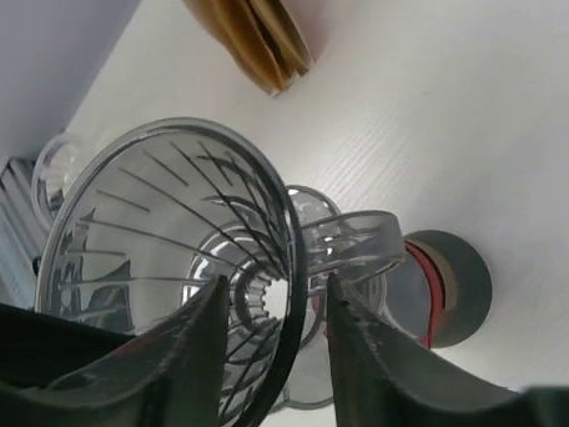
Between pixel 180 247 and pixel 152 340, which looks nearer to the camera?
pixel 152 340

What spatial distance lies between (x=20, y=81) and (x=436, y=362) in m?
0.71

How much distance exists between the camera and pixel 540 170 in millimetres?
348

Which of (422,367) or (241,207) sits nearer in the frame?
(422,367)

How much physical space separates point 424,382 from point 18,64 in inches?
27.72

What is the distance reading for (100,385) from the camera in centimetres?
7.0

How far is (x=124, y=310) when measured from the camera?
0.20m

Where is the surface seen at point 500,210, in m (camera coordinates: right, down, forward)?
(0.161, -0.002, 0.360)

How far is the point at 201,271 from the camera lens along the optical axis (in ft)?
0.67

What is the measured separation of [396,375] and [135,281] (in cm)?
14.9

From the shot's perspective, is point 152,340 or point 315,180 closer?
point 152,340

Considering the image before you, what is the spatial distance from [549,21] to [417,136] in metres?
0.12

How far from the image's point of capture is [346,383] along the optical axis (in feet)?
0.35

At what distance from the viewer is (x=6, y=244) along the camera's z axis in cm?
70.4

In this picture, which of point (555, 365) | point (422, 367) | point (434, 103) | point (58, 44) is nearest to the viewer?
point (422, 367)

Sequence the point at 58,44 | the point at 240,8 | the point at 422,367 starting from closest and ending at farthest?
the point at 422,367, the point at 240,8, the point at 58,44

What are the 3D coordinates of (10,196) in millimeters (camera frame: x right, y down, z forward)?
(-397, -24, 709)

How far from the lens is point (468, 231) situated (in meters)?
0.37

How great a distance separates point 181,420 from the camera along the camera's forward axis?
7.8 centimetres

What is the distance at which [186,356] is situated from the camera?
0.280 ft

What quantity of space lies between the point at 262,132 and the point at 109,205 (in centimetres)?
30.1

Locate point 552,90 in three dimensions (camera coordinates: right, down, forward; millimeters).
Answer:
(193, -89, 348)

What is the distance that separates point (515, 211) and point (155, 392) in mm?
344
